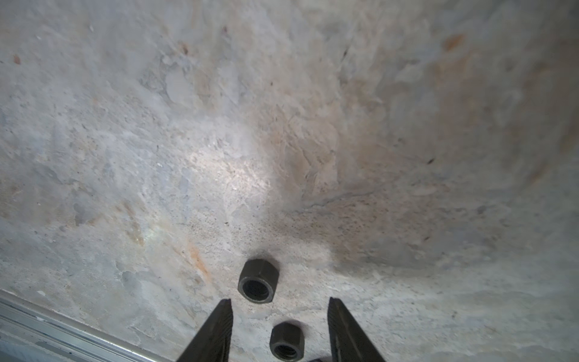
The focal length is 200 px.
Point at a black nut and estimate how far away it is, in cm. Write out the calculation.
Pixel: (260, 274)
Edges: (252, 301), (264, 259)
Size in pixels = √((264 - 252)² + (301 - 259)²) = 44 px
Physical size ≈ 2.4 cm
Depth = focal length × physical size / size in pixels = 200 × 2.4 / 44 = 10.9 cm
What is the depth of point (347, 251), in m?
0.102
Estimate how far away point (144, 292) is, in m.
0.152
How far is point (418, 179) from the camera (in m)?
0.081
